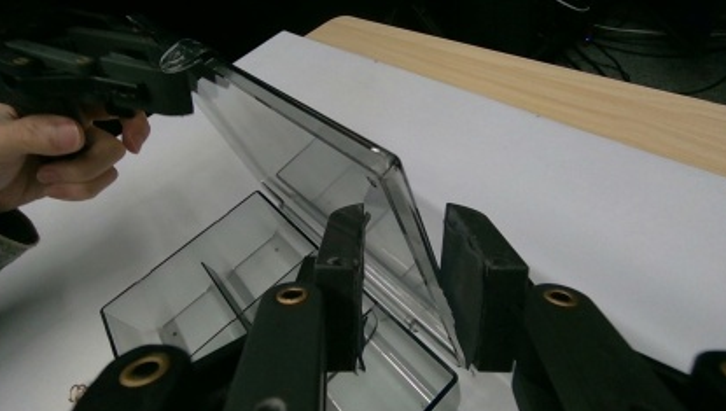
the spot at pixel (x=144, y=130) further than 0.1 meters from cam Yep
Could you figure out which of the spot at pixel (x=431, y=72) and the spot at pixel (x=658, y=184) is farther away? The spot at pixel (x=431, y=72)
Between the spot at pixel (x=336, y=116) and the spot at pixel (x=163, y=392), which is further from where the shot was taken? The spot at pixel (x=336, y=116)
I'd like the distance from the camera to the spot at pixel (x=494, y=48). Around 1.310 meters
